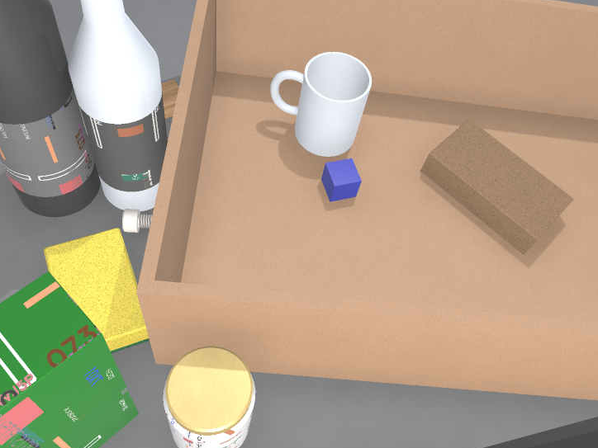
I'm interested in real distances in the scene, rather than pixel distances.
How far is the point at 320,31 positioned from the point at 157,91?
257 mm

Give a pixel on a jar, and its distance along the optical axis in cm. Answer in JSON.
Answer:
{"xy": [209, 403], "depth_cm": 45.9}

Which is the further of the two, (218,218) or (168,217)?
(218,218)

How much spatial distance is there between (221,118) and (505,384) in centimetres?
44.2

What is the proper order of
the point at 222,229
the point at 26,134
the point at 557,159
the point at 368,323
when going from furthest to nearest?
the point at 557,159 → the point at 222,229 → the point at 26,134 → the point at 368,323

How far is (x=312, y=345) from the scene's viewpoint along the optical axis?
522 millimetres

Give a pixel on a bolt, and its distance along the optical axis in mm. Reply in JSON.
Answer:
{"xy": [135, 220], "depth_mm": 639}

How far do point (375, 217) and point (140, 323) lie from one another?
0.950 feet

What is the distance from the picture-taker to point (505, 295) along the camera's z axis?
0.669 m

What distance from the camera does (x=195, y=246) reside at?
65.5cm

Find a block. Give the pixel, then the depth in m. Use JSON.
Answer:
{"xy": [340, 180], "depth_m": 0.682}

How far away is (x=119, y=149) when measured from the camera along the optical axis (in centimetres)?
57.5

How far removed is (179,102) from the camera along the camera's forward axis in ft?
1.766

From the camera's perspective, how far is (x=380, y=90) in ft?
2.626

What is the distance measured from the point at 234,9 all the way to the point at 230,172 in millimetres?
188

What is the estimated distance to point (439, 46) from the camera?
28.77 inches

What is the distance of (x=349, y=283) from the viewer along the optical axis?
0.654 meters

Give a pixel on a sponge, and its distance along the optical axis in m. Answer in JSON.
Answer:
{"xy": [101, 285], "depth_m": 0.584}

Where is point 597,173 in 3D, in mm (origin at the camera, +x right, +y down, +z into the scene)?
(386, -65, 776)

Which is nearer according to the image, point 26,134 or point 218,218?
point 26,134

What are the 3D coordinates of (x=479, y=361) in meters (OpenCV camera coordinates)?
(0.161, 0.123, 0.538)
